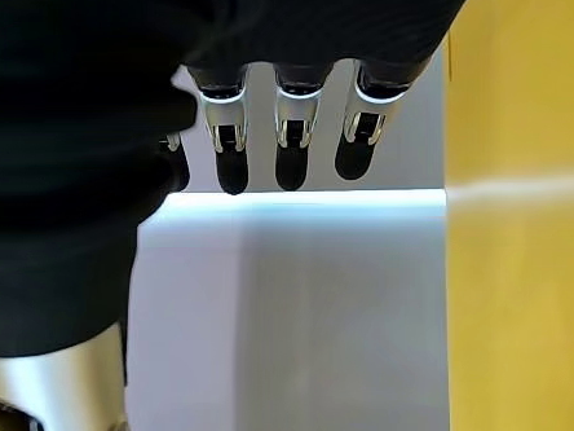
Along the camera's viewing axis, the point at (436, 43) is 9 cm out.
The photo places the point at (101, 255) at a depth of 6 cm.
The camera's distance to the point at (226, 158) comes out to 17 cm.
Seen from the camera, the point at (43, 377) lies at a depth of 6 cm.
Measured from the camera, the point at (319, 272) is 54 cm away.
